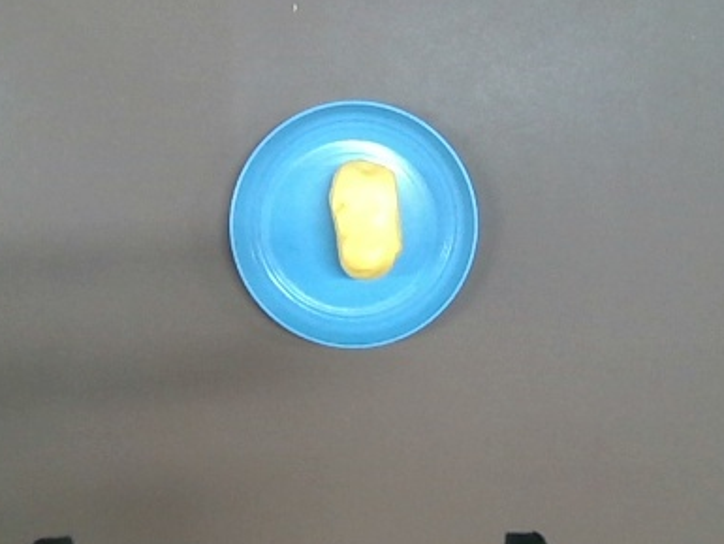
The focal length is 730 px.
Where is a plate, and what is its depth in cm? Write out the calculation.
Position in the image: (283, 230)
Edges: (230, 224), (476, 224)
Apparent size = 476 - 230 = 246 px
True size ~ 19.7 cm
Depth = focal length * true size / apparent size = 730 * 19.7 / 246 = 58.5 cm
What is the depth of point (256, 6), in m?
0.571
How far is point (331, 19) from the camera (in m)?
0.572
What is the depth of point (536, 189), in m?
0.592
